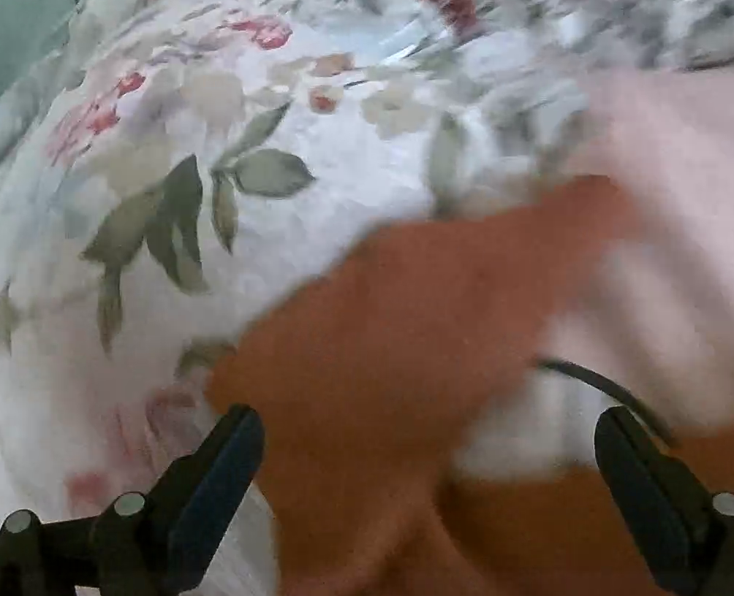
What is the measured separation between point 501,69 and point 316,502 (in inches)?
7.91

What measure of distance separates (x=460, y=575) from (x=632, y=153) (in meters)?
0.165

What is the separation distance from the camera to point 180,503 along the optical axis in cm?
7.5

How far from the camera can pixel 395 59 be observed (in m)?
0.186

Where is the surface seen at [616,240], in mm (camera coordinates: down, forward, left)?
(-20, 140, -87)

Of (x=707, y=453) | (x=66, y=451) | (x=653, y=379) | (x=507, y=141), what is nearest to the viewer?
(x=707, y=453)

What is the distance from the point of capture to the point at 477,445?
153 millimetres

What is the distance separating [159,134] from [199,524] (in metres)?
0.142

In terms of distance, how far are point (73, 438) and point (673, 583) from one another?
0.643 feet

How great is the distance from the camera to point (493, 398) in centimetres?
13.4

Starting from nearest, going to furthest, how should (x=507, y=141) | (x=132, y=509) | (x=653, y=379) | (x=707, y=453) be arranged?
(x=132, y=509), (x=707, y=453), (x=653, y=379), (x=507, y=141)

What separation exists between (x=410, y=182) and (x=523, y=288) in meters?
0.067

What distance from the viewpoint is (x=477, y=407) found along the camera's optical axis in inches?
5.28

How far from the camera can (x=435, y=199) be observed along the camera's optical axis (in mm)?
182

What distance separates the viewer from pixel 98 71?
168 mm

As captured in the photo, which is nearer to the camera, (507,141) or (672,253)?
(672,253)

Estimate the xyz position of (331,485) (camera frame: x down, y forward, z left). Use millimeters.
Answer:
(59, 135, 12)

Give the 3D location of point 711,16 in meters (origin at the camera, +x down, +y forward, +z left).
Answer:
(-0.137, 0.136, -0.159)

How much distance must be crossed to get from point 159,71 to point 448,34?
5.68 inches

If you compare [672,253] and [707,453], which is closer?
[707,453]

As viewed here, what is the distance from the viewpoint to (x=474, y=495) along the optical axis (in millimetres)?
140

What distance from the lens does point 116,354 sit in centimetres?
15.4

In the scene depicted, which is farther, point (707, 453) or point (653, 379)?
point (653, 379)
